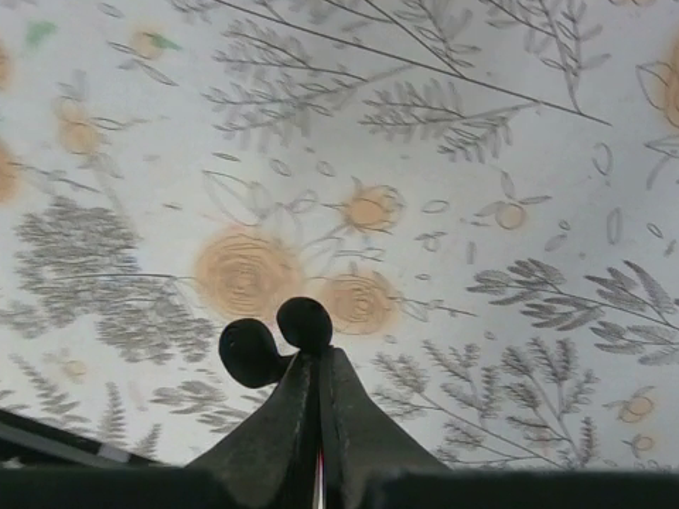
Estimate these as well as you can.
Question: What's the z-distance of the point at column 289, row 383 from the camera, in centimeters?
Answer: 11.3 centimeters

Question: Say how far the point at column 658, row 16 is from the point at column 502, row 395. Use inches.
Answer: 5.6 inches

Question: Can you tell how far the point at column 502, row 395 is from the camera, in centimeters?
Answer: 24.5 centimeters

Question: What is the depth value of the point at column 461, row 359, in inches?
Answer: 9.4 inches

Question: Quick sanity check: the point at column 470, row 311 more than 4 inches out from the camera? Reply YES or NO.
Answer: YES

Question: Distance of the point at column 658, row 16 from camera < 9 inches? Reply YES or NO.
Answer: YES

